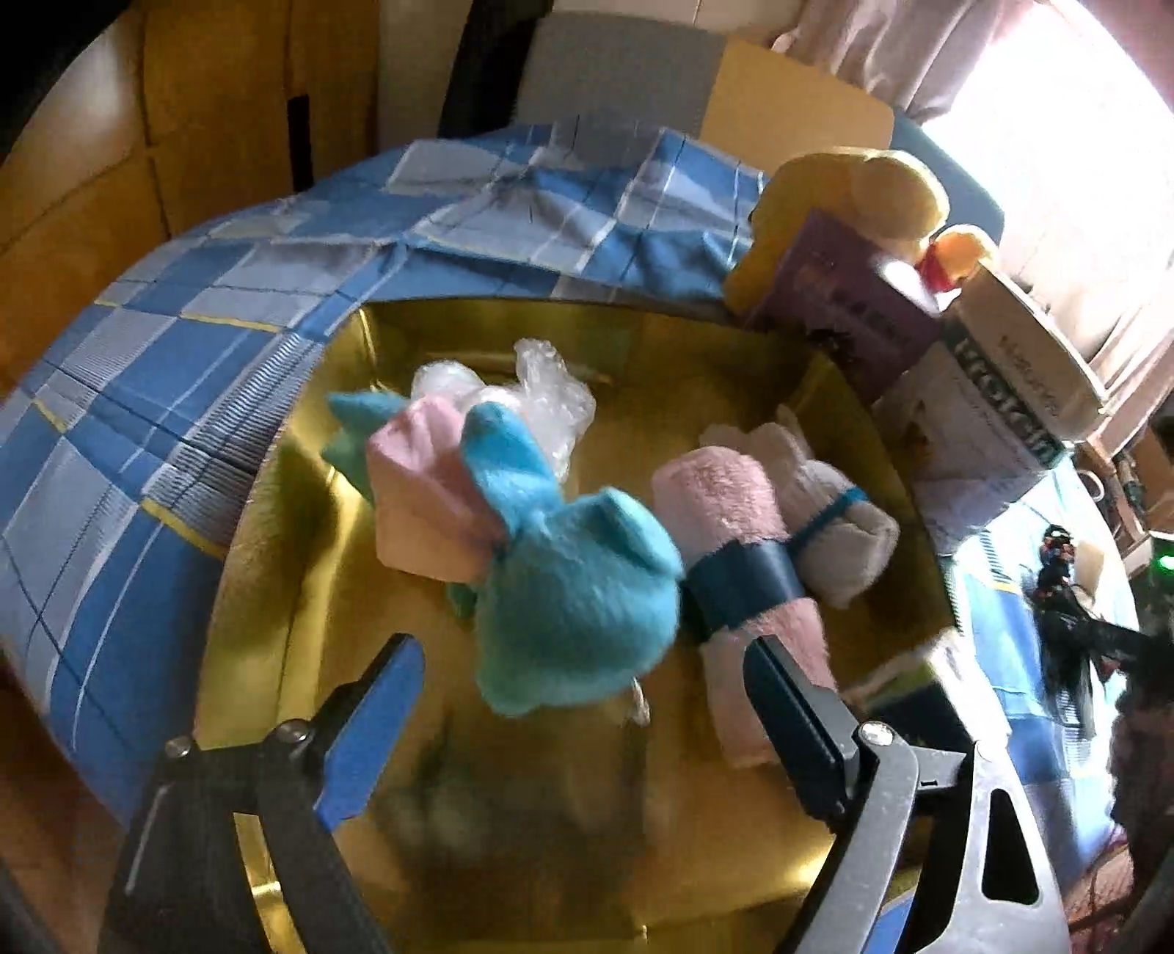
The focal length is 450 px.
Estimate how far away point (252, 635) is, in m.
0.124
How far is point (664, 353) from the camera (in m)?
0.243
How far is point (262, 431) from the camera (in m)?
0.207
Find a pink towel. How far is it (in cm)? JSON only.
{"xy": [715, 494], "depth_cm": 16.9}
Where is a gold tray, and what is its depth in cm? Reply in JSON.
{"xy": [552, 829], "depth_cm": 13.2}
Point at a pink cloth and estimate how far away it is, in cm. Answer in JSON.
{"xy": [438, 528], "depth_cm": 13.6}
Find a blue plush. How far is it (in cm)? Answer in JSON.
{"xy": [577, 601], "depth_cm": 11.4}
